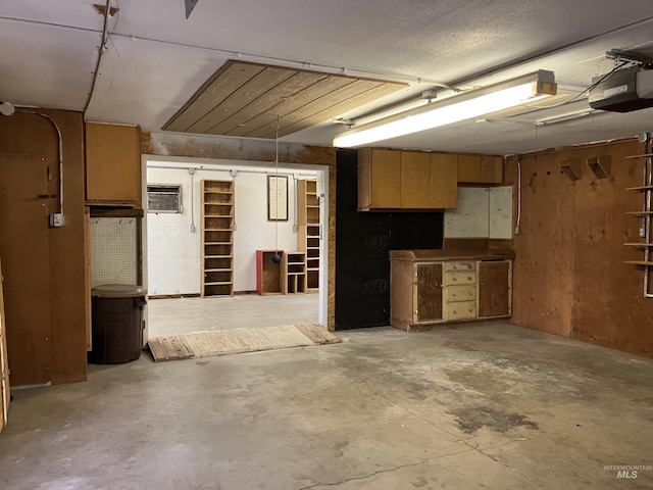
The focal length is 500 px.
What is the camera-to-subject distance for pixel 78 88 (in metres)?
3.43

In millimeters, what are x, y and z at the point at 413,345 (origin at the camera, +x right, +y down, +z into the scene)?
(961, 1107, 5488)

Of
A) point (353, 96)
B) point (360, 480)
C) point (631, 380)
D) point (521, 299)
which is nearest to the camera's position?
point (360, 480)

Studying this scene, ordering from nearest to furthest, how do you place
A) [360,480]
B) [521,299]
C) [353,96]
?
[360,480] < [353,96] < [521,299]

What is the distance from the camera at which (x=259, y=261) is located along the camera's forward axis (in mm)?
9352

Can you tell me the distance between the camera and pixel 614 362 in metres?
4.86

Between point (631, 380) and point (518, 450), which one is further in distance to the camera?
point (631, 380)

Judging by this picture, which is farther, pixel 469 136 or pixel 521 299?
pixel 521 299

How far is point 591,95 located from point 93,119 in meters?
4.00

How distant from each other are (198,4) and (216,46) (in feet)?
1.62

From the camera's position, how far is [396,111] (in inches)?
162

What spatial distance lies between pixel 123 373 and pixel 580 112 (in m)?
4.49

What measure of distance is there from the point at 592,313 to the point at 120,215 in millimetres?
5214

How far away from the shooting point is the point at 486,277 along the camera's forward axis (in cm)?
653

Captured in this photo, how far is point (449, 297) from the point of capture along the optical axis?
628 centimetres

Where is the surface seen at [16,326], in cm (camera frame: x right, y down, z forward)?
(-245, 64, 394)

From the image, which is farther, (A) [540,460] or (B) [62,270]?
(B) [62,270]

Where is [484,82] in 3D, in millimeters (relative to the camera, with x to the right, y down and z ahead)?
(1009, -1041, 3189)

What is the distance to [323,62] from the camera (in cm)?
286

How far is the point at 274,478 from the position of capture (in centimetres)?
264

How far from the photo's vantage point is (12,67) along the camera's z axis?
9.74 ft

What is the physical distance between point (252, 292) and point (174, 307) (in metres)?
1.93

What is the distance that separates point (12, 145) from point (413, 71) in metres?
3.12
